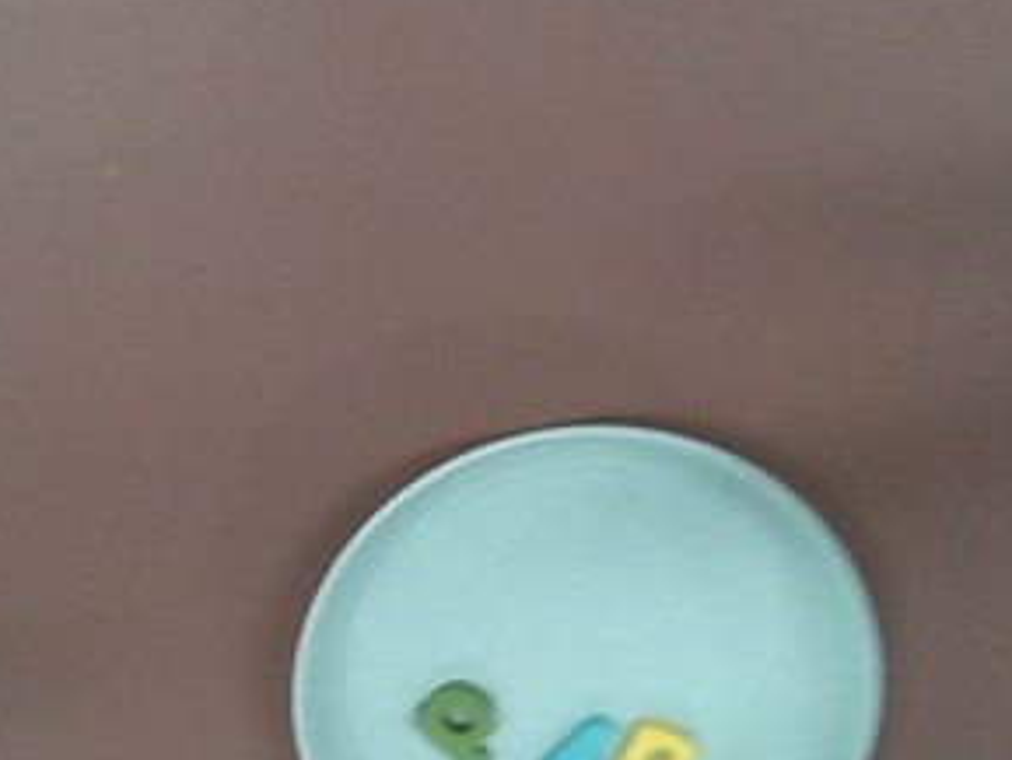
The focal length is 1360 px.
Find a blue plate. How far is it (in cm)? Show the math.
Pixel: (614, 576)
Edge pixels: (295, 689), (880, 689)
Size in pixels = 880 - 295 = 585 px
Physical size ≈ 19.8 cm
Depth = focal length * physical size / size in pixels = 1360 * 19.8 / 585 = 46.0 cm
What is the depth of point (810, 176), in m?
0.429
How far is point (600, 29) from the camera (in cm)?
41.6
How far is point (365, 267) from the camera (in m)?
0.440
